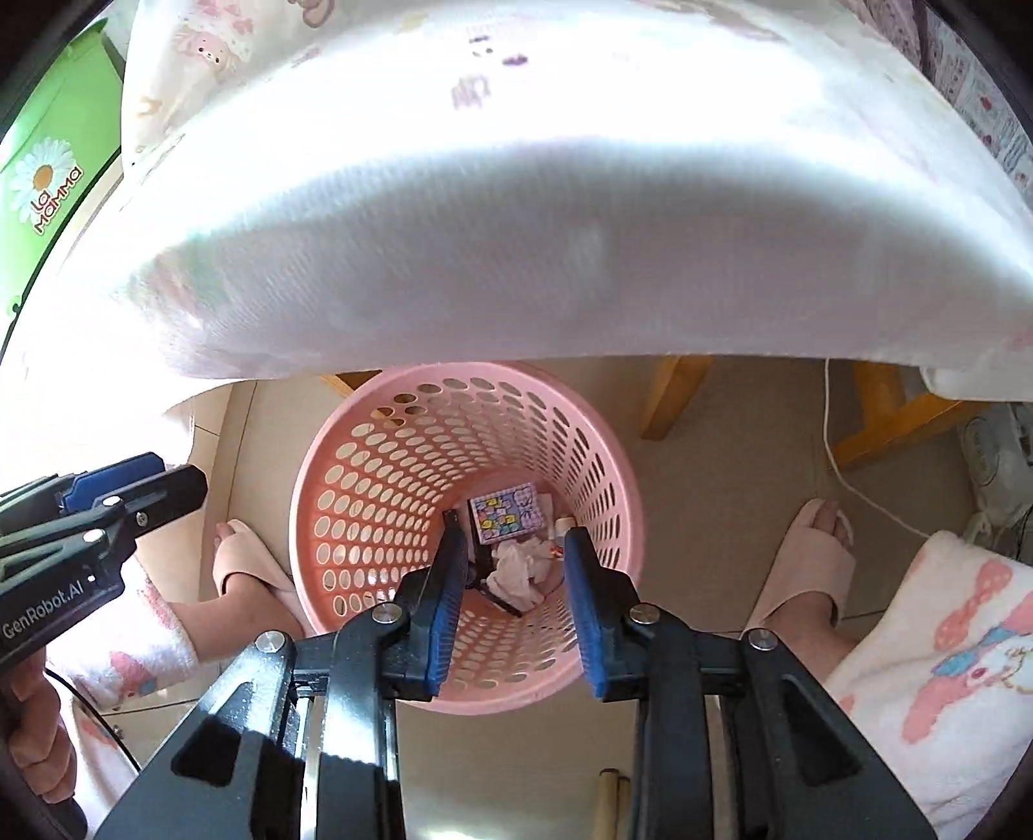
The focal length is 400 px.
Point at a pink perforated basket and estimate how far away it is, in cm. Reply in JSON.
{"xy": [362, 517], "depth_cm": 32.9}
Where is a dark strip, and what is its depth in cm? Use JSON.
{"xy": [493, 594], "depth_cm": 41.7}
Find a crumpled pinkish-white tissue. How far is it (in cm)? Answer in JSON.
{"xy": [520, 571], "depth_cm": 41.2}
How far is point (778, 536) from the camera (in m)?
0.389
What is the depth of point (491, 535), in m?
0.420
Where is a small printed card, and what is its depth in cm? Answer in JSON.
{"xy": [505, 512], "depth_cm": 42.6}
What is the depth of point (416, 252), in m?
0.051
